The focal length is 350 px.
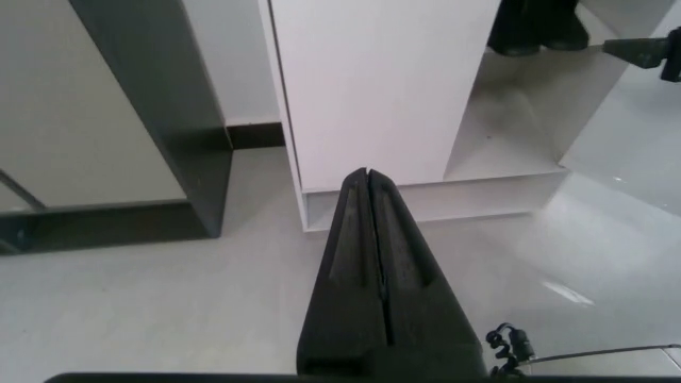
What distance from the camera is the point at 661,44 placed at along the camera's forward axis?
344 millimetres

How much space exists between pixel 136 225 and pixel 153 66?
326 mm

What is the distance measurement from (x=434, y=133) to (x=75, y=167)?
0.503 m

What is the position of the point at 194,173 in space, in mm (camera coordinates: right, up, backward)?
(-239, 36, -570)

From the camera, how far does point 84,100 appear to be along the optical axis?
1.317 feet

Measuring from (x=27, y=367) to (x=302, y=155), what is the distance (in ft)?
1.744

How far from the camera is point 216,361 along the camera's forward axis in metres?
0.529

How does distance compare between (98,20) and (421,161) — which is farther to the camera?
(421,161)

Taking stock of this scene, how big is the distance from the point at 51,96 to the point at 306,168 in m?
0.317

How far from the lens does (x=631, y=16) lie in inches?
17.31

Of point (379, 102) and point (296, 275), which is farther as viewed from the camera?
point (296, 275)

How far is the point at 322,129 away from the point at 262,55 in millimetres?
282

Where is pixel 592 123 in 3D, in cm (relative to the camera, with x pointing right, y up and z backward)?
(37.4, 10.7, -51.2)

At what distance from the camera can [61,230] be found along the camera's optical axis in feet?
2.116

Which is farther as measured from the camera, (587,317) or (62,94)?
(587,317)

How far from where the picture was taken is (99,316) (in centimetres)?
57.5

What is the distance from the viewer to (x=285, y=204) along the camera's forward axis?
716 millimetres

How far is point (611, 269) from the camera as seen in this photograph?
2.045 ft

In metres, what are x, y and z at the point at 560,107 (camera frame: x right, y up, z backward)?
(0.370, 0.148, -0.580)

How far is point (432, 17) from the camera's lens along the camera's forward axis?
357mm

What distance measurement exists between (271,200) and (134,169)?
280mm
